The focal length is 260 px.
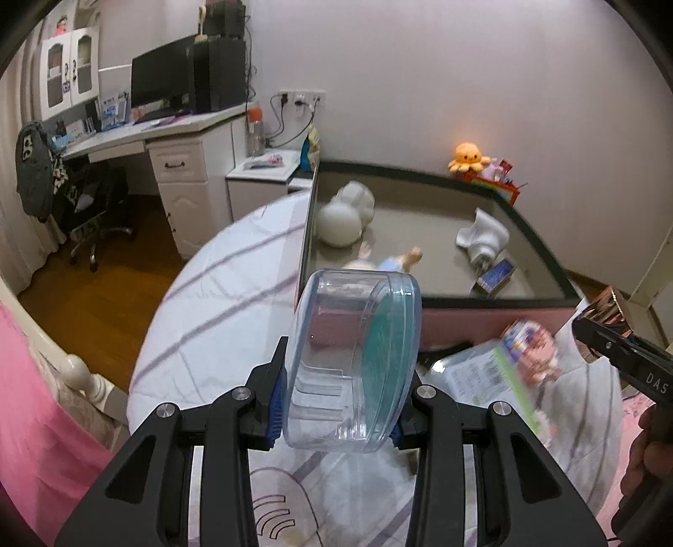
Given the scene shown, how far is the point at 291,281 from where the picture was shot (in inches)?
9.21

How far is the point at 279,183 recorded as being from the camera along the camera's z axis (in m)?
1.04

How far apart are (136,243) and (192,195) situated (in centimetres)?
74.3

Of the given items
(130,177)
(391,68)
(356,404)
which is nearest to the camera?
(356,404)

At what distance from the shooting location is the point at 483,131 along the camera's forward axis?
101.4 cm

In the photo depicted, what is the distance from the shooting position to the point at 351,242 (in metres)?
0.26

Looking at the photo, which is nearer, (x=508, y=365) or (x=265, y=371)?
(x=265, y=371)

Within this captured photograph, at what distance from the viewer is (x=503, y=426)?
0.05 metres

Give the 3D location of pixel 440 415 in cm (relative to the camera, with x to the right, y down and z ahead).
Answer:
(3.3, 4.1, 6.4)

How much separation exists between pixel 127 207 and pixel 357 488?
6.505ft

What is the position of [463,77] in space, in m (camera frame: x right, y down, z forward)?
(0.645, -0.964, 0.845)

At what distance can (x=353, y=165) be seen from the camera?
32.0cm

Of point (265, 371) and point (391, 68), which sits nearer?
point (265, 371)

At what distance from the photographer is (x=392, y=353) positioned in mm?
78

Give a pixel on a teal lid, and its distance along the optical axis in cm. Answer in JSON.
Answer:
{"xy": [357, 362], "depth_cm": 8.2}

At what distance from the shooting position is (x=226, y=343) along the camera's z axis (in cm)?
18.1

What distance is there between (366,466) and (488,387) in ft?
0.30

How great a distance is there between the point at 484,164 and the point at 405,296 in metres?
1.28
